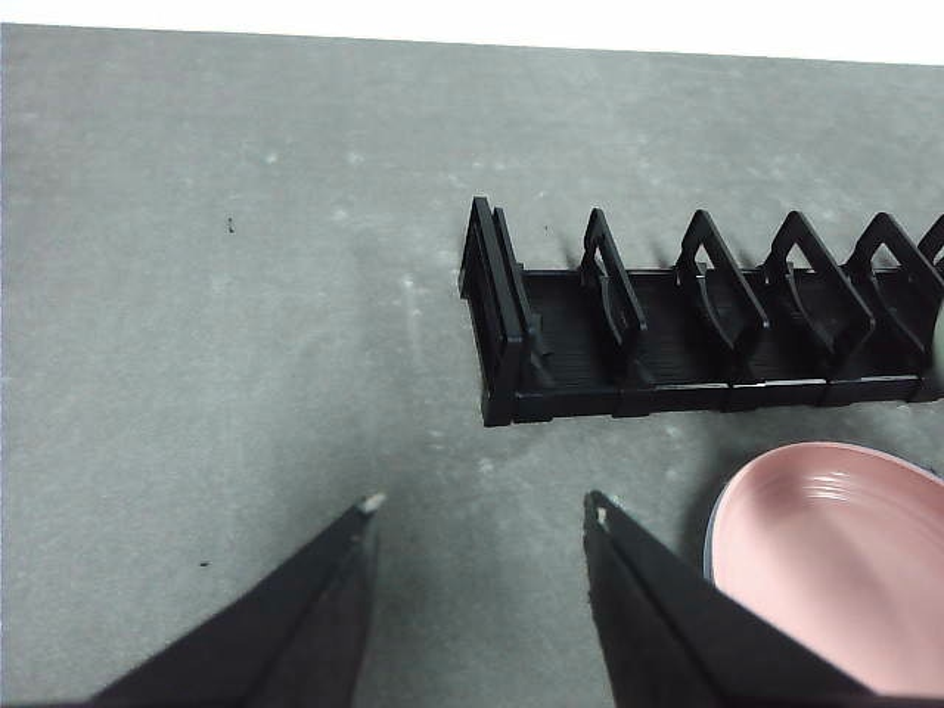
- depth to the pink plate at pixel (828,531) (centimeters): 39
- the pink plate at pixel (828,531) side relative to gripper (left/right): right
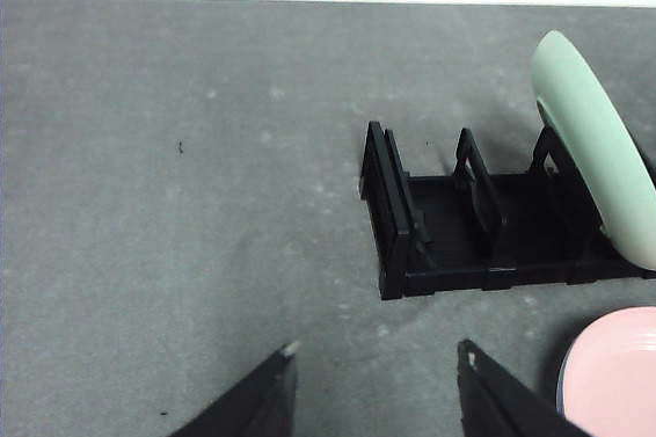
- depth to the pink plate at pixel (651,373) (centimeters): 39
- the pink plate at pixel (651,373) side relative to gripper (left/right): right
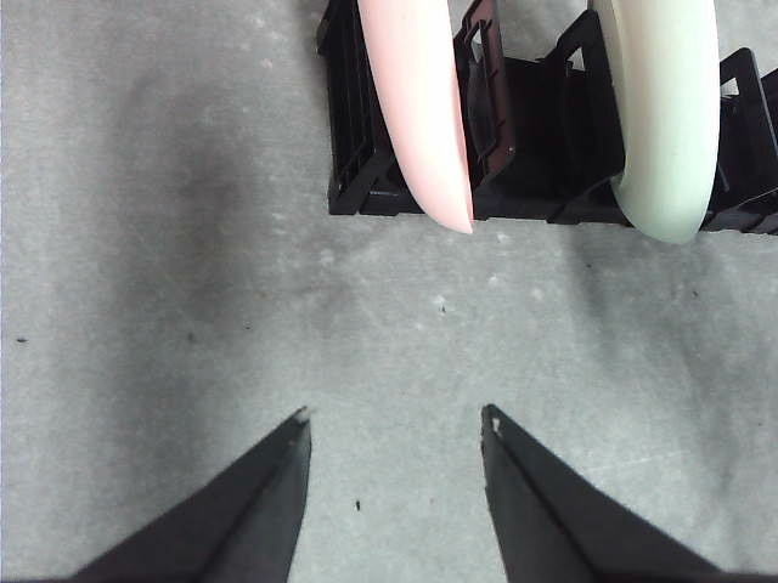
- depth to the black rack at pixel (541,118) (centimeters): 39
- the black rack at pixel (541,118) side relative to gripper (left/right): right
